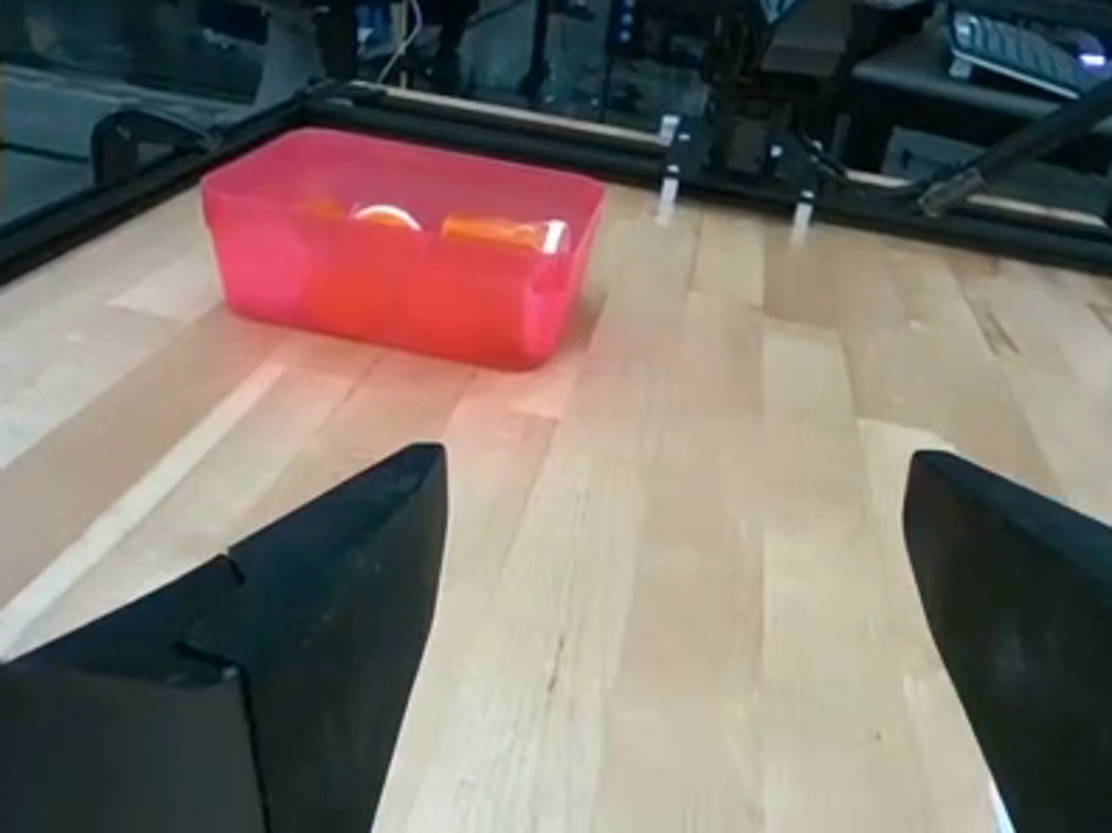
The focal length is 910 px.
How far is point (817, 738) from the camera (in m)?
0.28
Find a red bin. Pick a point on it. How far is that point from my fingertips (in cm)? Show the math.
Where the fingertips would meet: pixel (681, 495), depth ≈ 11.0 cm
Red bin: pixel (406, 282), depth ≈ 42.2 cm
Forward = object depth − fingertip depth = 42.2 − 11.0 = 31.2 cm
Right of the fingertips ≈ -9.8 cm
Down from the fingertips ≈ -4.4 cm
Distance = √(forward² + right² + down²) = √(31.2² + (-9.8)² + (-4.4)²) = 33.0 cm
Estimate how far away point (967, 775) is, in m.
0.27
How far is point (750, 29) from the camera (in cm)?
65.2
